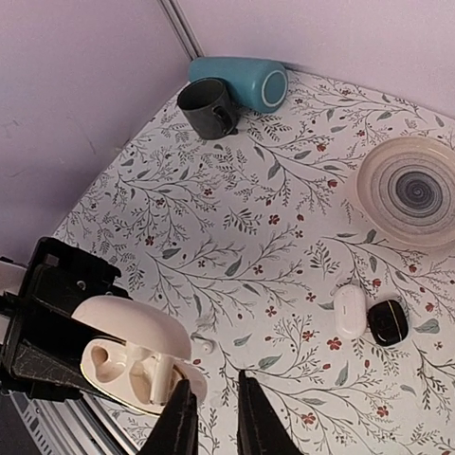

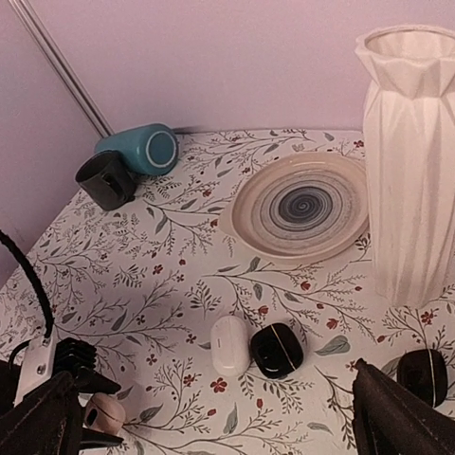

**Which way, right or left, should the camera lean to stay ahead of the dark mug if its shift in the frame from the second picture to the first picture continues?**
right

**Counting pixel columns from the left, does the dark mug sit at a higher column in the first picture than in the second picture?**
yes

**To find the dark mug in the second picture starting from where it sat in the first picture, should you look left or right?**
left

